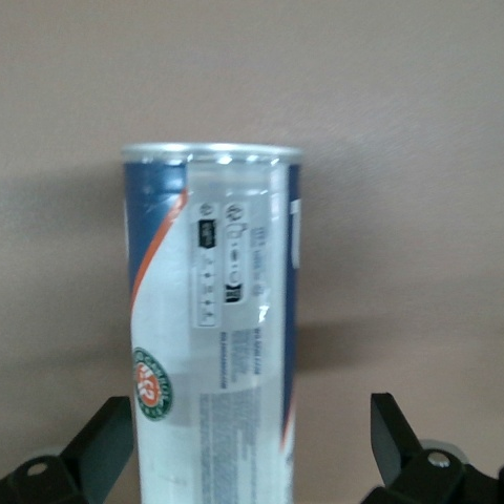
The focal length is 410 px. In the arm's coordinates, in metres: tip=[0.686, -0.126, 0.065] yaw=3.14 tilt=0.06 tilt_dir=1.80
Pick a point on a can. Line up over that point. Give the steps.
Can: at (211, 209)
Going straight down, the gripper lands at: (251, 401)
Gap right in the picture ≈ -0.011 m
Gap up in the picture ≈ 0.078 m
Picture right, in the arm's axes = (cos(yaw), sin(yaw)) = (cos(3.14), sin(3.14)) = (-1.000, 0.002)
Picture up, in the arm's axes = (-sin(yaw), cos(yaw)) = (-0.002, -1.000)
Move = gap right · picture right + gap up · picture up = -0.011 · (-1.000, 0.002) + 0.078 · (-0.002, -1.000) = (0.011, -0.078) m
New position = tip + move = (0.686, -0.126) + (0.011, -0.078) = (0.697, -0.204) m
Length of the move = √(0.011² + (-0.078)²) = 0.079 m
Already lined up (within 0.02 m)? 0.079 ≥ 0.02, so no
